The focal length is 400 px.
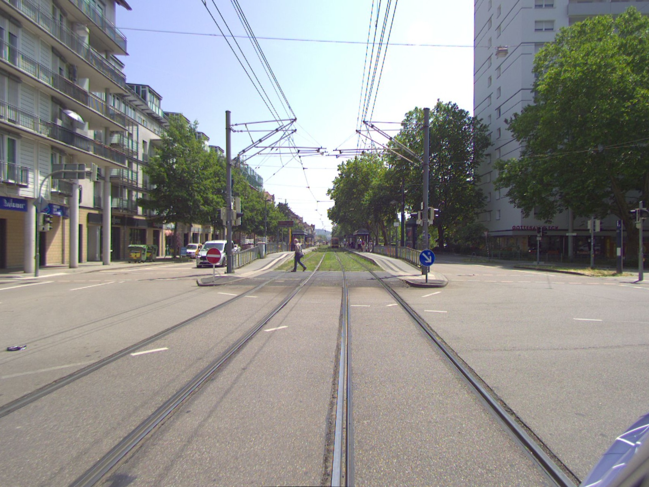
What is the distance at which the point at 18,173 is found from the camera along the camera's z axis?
64.6 ft

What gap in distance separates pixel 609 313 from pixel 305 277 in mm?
11098

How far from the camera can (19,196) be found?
73.4ft

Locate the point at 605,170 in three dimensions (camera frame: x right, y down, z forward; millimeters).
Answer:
(21845, -5504, 32400)

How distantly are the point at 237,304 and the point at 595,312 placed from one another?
7.99 m

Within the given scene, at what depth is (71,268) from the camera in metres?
23.2

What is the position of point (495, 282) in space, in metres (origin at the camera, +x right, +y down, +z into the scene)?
(6.57, 1.45, 15.82)

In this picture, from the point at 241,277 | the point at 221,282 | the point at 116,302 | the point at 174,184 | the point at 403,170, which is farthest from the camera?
the point at 403,170

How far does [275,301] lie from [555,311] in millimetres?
6399

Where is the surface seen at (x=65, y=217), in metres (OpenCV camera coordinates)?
(-18.40, -1.77, 27.77)

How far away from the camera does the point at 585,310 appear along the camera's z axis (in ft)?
30.3

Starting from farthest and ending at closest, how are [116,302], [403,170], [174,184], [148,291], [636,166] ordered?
1. [403,170]
2. [174,184]
3. [636,166]
4. [148,291]
5. [116,302]

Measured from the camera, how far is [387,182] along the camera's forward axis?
70993 millimetres

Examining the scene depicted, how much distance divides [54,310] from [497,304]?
34.8 ft

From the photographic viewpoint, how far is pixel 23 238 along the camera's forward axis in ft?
68.4

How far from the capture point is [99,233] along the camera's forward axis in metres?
33.9

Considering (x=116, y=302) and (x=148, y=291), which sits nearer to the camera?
(x=116, y=302)

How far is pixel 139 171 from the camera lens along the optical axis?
4131 cm

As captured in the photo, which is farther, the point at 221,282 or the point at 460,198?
the point at 460,198

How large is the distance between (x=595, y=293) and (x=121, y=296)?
14.1 metres

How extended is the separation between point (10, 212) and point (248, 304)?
2310cm

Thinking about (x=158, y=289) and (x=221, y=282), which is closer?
(x=158, y=289)

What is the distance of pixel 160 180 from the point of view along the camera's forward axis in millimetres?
37726
